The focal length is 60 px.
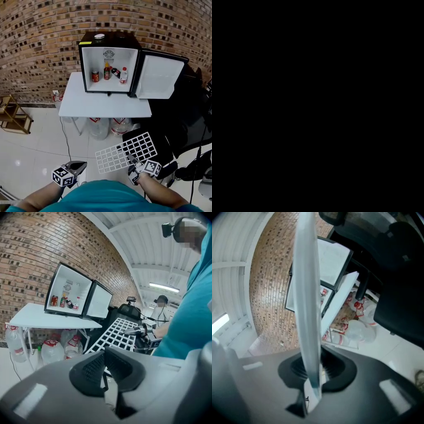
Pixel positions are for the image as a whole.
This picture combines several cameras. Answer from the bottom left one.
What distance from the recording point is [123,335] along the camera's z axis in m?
0.306

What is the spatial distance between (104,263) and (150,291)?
3066mm

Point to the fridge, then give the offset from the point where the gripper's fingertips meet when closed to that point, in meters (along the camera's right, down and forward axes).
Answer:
(73, 292), offset (-0.417, -0.379, 0.603)

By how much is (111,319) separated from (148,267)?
2204mm

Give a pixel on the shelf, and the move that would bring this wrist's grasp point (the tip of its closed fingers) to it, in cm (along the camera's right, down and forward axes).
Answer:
(116, 334), offset (5.2, 2.9, 19.8)

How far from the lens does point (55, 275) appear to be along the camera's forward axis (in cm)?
36.3

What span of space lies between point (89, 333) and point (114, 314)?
492 millimetres

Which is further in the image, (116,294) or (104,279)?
(116,294)

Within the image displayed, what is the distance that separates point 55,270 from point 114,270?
1.328 metres

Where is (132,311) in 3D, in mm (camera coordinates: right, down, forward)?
(382, -99, 874)

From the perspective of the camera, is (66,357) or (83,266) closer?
(66,357)

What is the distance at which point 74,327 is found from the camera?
17.45 inches

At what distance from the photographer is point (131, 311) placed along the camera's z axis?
87.7 centimetres

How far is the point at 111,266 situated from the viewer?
1172 millimetres

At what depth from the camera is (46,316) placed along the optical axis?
1.245 ft

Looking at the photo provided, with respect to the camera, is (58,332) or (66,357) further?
(58,332)

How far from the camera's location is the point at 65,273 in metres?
0.485

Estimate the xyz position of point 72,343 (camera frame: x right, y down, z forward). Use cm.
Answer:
(-39.8, 30.5, 65.4)

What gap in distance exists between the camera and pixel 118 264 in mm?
1288
